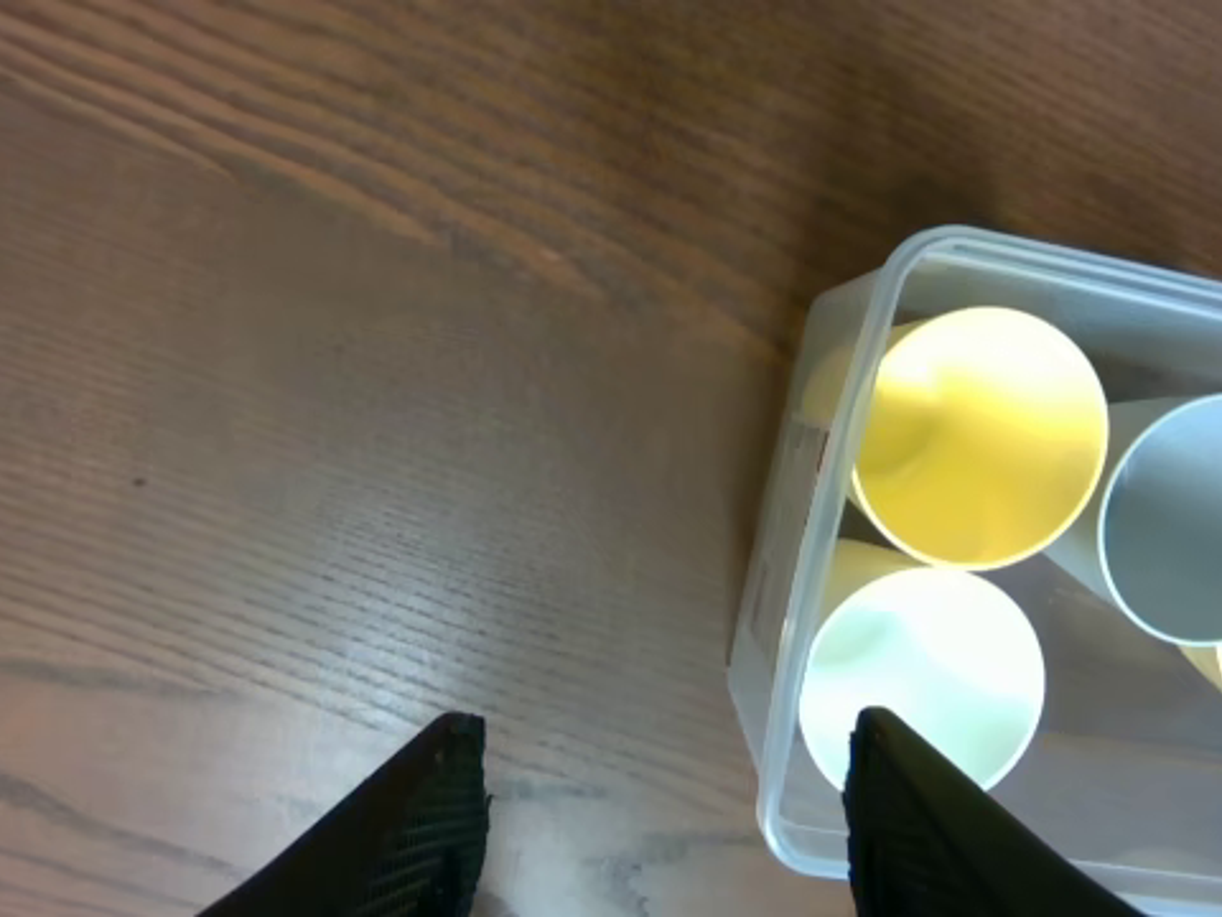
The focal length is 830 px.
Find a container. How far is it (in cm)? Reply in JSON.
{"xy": [1215, 826], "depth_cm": 36.8}
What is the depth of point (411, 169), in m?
0.288
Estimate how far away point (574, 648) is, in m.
0.319
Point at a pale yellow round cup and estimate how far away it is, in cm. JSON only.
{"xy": [983, 436], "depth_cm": 28.4}
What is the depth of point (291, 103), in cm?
28.0
